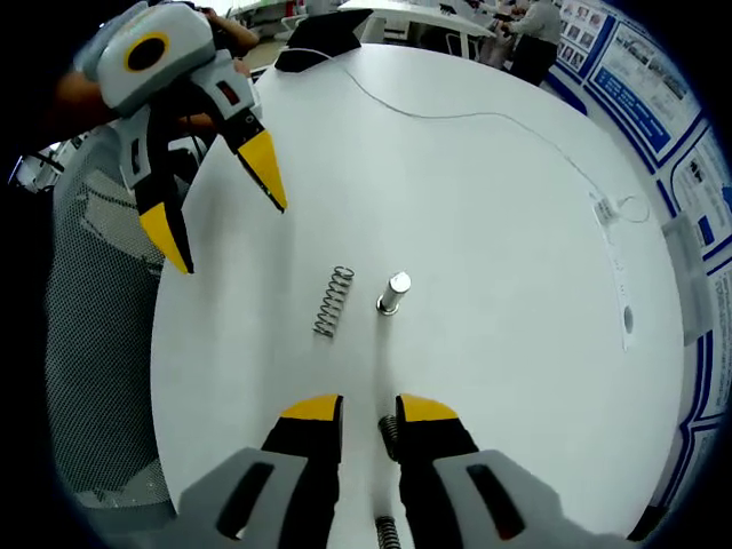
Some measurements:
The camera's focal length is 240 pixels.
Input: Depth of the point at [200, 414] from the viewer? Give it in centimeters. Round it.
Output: Estimated at 14 cm.
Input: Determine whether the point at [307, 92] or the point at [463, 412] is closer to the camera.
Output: The point at [463, 412] is the nearer one.
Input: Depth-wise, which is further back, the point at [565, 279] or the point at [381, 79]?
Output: The point at [381, 79] is further.
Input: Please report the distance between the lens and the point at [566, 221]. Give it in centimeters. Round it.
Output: Its depth is about 23 cm.
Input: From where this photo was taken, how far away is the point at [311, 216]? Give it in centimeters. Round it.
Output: Its depth is about 20 cm.
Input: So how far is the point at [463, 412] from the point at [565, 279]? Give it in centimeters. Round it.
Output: Somewhere around 18 cm.
